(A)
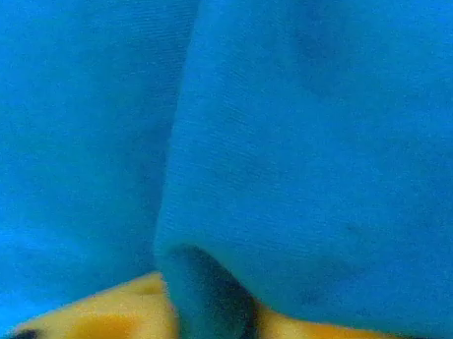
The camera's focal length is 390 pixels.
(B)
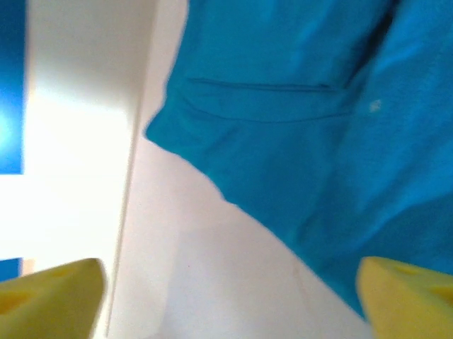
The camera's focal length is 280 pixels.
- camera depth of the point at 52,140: 0.350 m
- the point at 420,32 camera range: 0.102 m
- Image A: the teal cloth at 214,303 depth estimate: 0.072 m
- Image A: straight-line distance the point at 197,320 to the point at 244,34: 0.052 m
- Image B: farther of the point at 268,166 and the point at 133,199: the point at 133,199
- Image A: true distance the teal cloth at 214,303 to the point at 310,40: 0.051 m
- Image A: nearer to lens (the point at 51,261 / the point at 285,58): the point at 285,58
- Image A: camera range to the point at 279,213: 0.067 m
